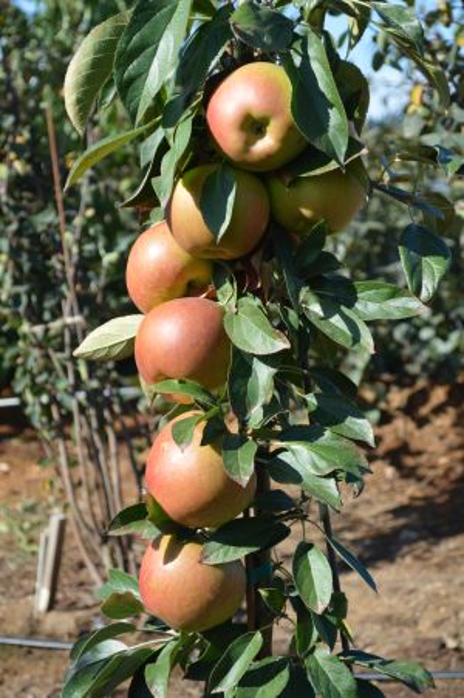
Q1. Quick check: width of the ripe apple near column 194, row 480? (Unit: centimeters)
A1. 7.7 cm, roughly.

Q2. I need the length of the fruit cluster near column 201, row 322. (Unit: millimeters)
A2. I'd say 401 mm.

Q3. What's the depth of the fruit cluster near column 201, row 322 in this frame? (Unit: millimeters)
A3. It's 1116 mm away.

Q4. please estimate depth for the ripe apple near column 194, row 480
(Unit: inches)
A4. It's 43.7 in away.

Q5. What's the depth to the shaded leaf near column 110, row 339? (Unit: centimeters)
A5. Depth: 122.9 cm.

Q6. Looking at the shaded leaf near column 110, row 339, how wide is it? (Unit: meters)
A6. It measures about 0.029 m.

